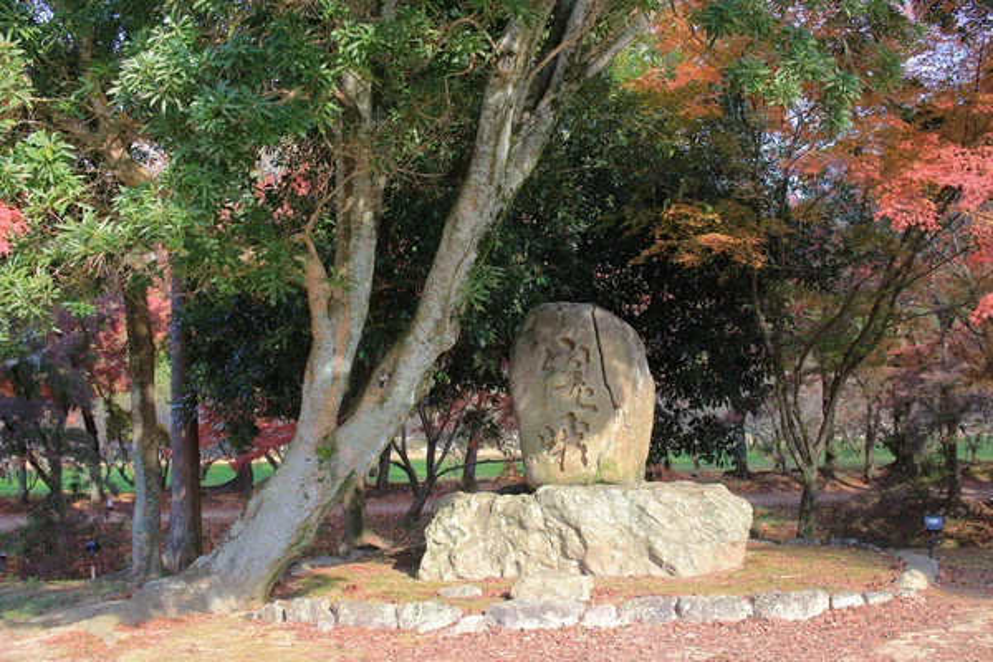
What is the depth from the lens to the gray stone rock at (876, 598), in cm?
760.5
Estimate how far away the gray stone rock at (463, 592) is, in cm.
832.8
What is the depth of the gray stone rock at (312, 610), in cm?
782.0
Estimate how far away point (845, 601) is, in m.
7.46
